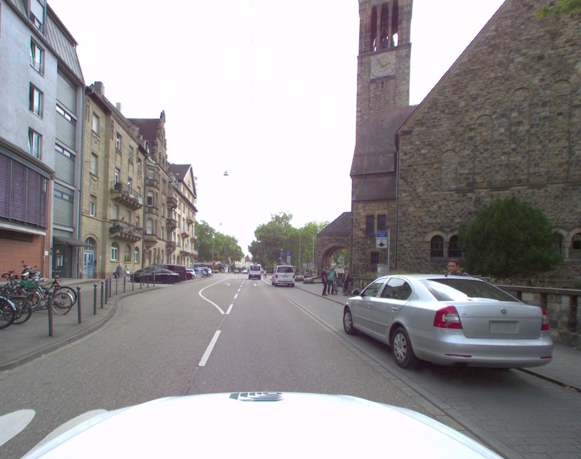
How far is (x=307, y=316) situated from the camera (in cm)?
1036

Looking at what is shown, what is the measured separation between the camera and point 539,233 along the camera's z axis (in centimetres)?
1787

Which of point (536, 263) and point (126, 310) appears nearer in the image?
point (126, 310)

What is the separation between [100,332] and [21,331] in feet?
5.06

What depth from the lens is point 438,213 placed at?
22060 mm

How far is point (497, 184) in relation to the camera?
2134 centimetres

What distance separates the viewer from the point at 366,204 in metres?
25.8

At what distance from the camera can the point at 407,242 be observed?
22.3m

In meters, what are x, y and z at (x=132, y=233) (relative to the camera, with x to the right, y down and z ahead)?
(-16.72, 0.39, 32.15)

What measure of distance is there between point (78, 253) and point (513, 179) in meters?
30.2

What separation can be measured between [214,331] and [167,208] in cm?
4803

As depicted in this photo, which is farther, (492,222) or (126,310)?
(492,222)

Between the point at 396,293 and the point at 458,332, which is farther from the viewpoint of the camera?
the point at 396,293

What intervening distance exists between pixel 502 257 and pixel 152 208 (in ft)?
122

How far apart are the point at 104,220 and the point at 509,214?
30363 mm

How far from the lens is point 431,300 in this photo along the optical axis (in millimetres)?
4745

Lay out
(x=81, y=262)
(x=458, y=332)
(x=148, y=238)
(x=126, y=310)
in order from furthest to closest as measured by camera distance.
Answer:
(x=148, y=238) > (x=81, y=262) > (x=126, y=310) > (x=458, y=332)

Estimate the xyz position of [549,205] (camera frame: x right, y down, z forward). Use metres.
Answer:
(14.41, -1.15, 20.46)

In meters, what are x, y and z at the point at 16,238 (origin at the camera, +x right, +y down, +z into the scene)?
(-16.16, 0.48, 17.12)

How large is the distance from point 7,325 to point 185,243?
62088 mm

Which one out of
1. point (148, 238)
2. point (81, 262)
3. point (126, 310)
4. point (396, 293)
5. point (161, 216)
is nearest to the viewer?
point (396, 293)

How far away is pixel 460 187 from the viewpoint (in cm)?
2190

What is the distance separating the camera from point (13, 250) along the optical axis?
16795mm
